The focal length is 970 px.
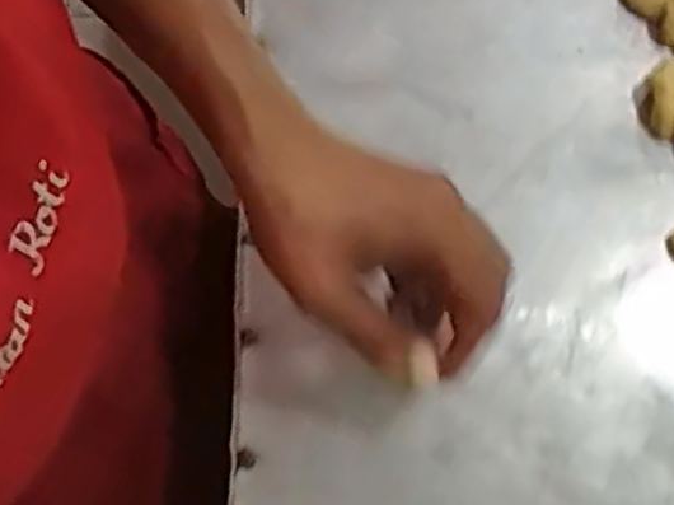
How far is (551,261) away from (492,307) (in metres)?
0.12

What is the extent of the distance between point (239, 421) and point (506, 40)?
0.29 meters

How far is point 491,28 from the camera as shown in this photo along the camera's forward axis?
2.032 feet

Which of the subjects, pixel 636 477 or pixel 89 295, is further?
pixel 636 477

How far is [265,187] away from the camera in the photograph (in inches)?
17.00

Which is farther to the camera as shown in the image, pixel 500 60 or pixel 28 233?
pixel 500 60

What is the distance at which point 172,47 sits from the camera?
439 mm

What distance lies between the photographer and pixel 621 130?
59.6cm

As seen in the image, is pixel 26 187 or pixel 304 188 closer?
pixel 26 187

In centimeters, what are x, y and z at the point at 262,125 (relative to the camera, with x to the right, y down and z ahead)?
(-3.4, -5.8, 43.7)

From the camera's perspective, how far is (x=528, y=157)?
23.44 inches

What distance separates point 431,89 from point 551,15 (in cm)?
9.3

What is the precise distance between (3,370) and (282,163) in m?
0.15

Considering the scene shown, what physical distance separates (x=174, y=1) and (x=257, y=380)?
24.8cm

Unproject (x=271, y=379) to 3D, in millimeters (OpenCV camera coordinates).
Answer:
(-39, 76, 590)

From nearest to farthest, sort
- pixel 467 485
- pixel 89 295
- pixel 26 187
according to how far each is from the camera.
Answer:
pixel 26 187
pixel 89 295
pixel 467 485

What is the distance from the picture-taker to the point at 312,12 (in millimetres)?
627

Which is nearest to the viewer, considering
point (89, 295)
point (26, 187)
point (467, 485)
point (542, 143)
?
point (26, 187)

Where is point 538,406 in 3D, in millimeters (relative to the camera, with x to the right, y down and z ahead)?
(115, 87, 555)

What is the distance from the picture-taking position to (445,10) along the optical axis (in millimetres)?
624

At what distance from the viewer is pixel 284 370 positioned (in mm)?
591

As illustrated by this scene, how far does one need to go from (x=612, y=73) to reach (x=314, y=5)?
0.20 meters

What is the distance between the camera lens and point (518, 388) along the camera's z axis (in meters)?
0.56
